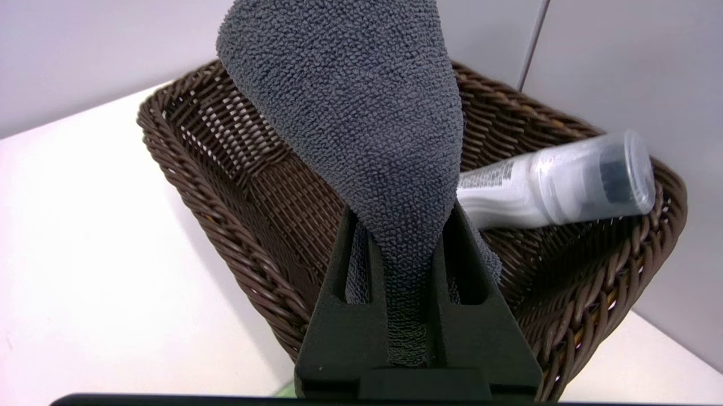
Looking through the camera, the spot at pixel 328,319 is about 7 cm away.
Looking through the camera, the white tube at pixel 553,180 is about 18 cm away.
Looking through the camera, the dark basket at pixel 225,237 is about 17 cm away.
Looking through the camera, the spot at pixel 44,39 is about 38 cm away.
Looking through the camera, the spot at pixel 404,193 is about 9 cm away.
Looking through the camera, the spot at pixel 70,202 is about 34 cm away.
